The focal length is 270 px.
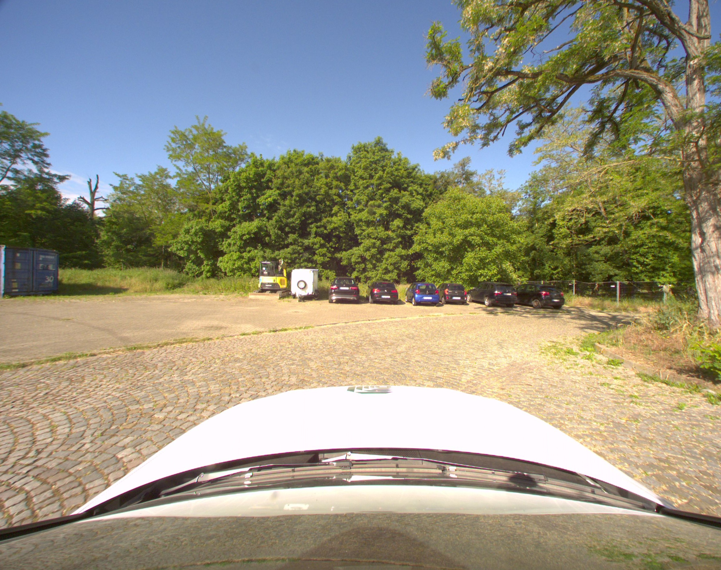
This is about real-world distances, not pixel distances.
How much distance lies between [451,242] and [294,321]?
1914cm

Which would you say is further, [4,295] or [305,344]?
[4,295]

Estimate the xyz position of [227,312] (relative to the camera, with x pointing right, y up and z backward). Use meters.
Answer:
(-5.99, -1.23, -11.71)

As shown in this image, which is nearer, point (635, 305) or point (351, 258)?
point (635, 305)

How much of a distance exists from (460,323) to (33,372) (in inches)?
413

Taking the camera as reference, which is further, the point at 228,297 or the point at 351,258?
the point at 351,258

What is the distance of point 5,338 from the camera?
6.15 m

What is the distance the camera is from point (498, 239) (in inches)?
985

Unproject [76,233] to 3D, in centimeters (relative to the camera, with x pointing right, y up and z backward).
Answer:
(-2885, 490, -2697)

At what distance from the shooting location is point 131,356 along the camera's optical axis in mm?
5096

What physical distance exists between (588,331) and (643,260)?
15.7 m

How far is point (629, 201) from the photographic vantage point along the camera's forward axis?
15774 mm

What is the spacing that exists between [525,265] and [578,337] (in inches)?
1338

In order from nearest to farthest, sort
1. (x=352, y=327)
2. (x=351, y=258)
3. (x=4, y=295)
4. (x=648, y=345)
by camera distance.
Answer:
(x=648, y=345)
(x=352, y=327)
(x=4, y=295)
(x=351, y=258)

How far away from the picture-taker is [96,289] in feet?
58.7

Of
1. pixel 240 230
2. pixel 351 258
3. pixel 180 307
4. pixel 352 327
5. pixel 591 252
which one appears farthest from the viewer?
pixel 591 252

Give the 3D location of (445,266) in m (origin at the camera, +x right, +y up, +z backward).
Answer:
(7.71, 1.60, -26.11)

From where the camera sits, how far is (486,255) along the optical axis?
25.2m

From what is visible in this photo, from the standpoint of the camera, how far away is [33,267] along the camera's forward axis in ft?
48.0

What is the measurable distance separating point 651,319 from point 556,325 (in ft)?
14.3

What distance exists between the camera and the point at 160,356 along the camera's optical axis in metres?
5.14

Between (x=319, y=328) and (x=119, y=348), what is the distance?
466cm

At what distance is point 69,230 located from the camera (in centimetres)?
2646
